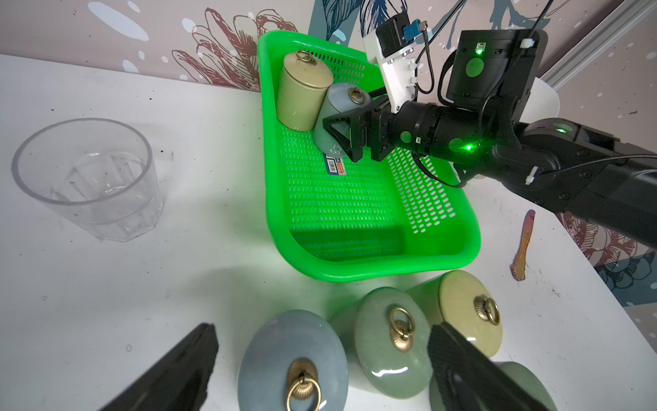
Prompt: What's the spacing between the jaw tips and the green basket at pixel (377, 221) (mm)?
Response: Straight-line range from the fingertips to the green basket at pixel (377, 221): 282 millimeters.

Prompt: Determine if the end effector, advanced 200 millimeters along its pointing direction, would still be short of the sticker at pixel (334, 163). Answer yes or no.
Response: yes

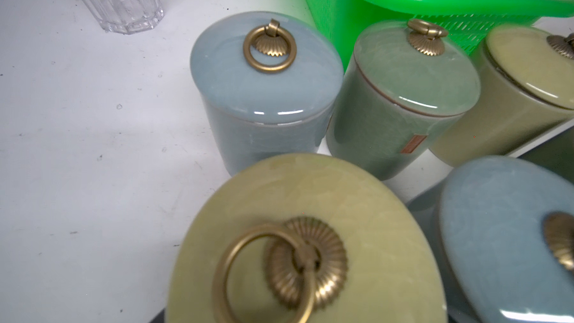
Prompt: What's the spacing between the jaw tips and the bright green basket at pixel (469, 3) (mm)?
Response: Straight-line range from the fingertips to the bright green basket at pixel (469, 3): 204 millimeters.

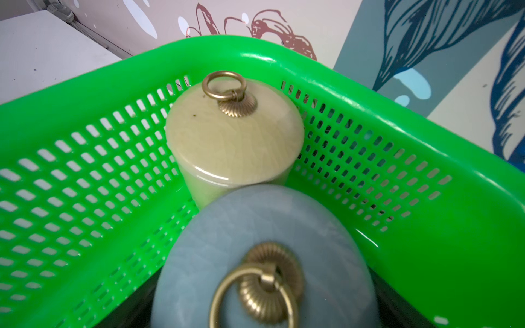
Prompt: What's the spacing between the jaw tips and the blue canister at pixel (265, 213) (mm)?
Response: Straight-line range from the fingertips to the blue canister at pixel (265, 213): 43 millimeters.

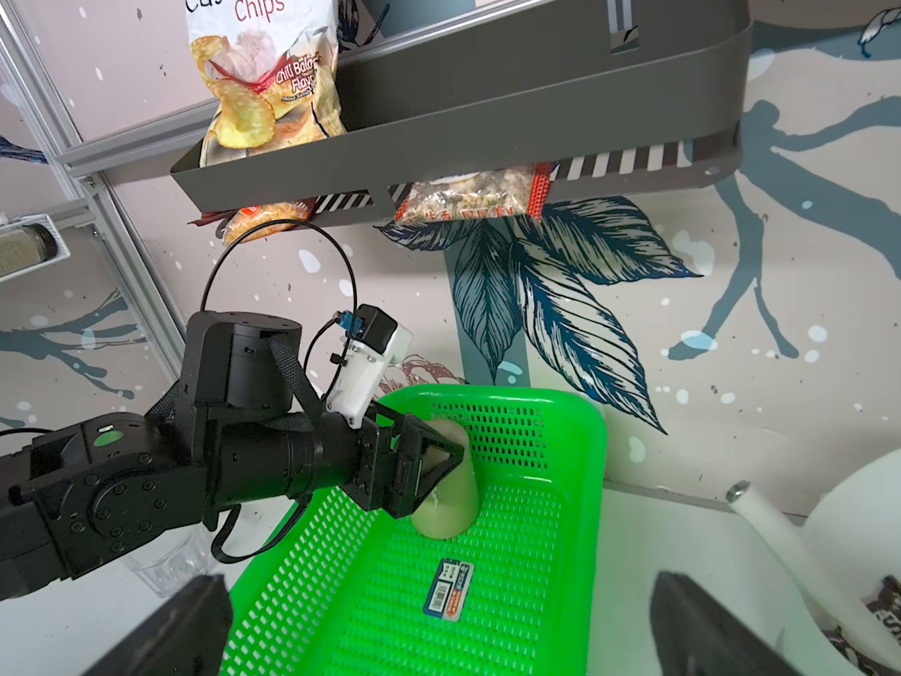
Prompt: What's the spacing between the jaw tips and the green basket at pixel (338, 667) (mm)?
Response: Straight-line range from the fingertips to the green basket at pixel (338, 667): 360 millimeters.

